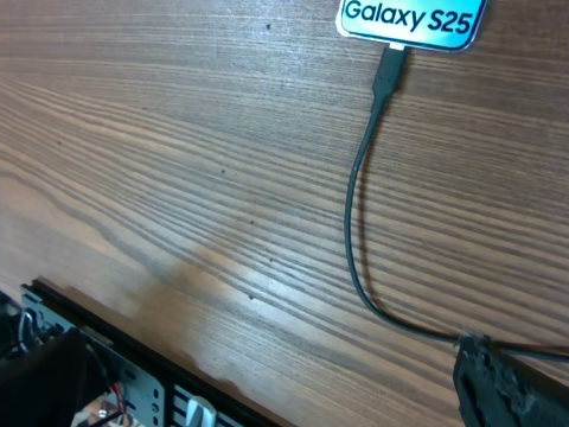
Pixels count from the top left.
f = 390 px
the surface at <370, 339> → the surface at <414, 257> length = 6.7 cm
farther from lens, the surface at <363, 27> or the surface at <58, 237> = The surface at <58, 237>
distance the surface at <339, 316> to the surface at <313, 361> = 4.7 cm
